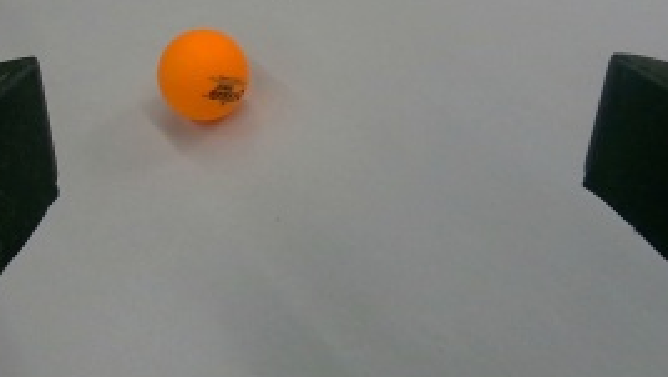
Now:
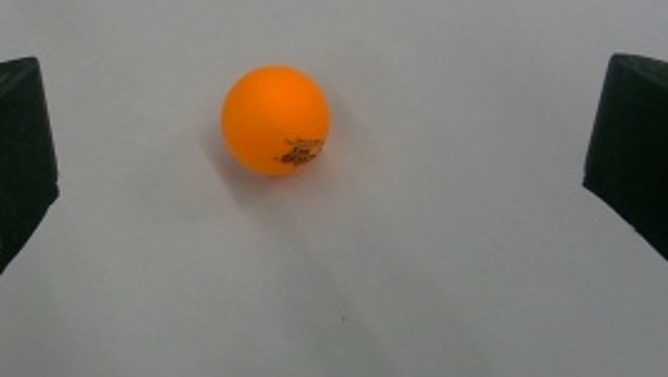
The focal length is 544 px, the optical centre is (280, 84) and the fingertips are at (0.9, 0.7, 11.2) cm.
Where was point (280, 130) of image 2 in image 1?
[205, 70]
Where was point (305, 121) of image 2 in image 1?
[226, 64]
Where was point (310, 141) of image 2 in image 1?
[232, 79]
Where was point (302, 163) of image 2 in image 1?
[228, 101]
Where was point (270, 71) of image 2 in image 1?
[194, 32]
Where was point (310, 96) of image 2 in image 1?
[229, 47]
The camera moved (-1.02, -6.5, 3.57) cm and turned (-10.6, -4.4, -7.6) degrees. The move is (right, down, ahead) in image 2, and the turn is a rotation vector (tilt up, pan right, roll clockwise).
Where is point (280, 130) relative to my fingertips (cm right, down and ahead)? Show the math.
Same point in image 1: (205, 70)
Lens distortion: small
Corrected for the turn = (205, 70) rotated by (10.6, 4.4, 7.6) degrees = (255, -39)
Disparity in y = -39 − 130 = -169 px
Pixels from centre = -39 − 84 = -123 px
Depth = (focal length × move down − pixels from centre × move ahead) ÷ disparity = (544 × (-6.5) − (-123) × 3.57) ÷ (-169) = (-3536 − (-439.11)) ÷ (-169) = -3096.89 ÷ (-169) = 18.3 cm
Right of the camera = (x − centre x) × depth ÷ focal length = (280 − 280) × 18.3 ÷ 544 = 0.0 cm
Down from the camera = (y − centre y) × depth ÷ focal length = (130 − 84) × 18.3 ÷ 544 = 1.5 cm
Offset = (right, down, depth) − fingertips = (0.0, 1.5, 18.3) − (0.9, 0.7, 11.2) = (-0.9, 0.8, 7.1) cm
Between the fingers? no
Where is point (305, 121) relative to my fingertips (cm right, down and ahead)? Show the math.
Same point in image 1: (226, 64)
Lens distortion: small
Corrected for the turn = (226, 64) rotated by (10.6, 4.4, 7.6) degrees = (277, -42)
Disparity in y = -42 − 121 = -163 px
Pixels from centre = -42 − 84 = -126 px
Depth = (focal length × move down − pixels from centre × move ahead) ÷ disparity = (544 × (-6.5) − (-126) × 3.57) ÷ (-163) = (-3536 − (-449.82)) ÷ (-163) = -3086.18 ÷ (-163) = 18.9 cm
Right of the camera = (x − centre x) × depth ÷ focal length = (305 − 280) × 18.9 ÷ 544 = 0.9 cm
Down from the camera = (y − centre y) × depth ÷ focal length = (121 − 84) × 18.9 ÷ 544 = 1.3 cm
Offset = (right, down, depth) − fingertips = (0.9, 1.3, 18.9) − (0.9, 0.7, 11.2) = (0.0, 0.6, 7.7) cm
Between the fingers? no
